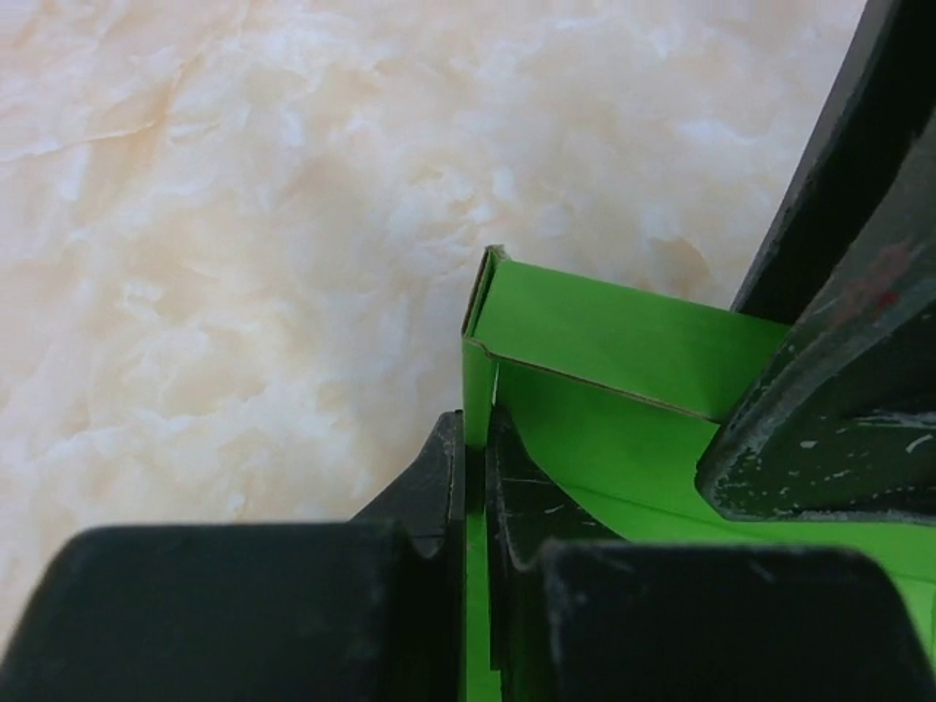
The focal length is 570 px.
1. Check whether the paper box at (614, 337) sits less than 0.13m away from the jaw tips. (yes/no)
yes
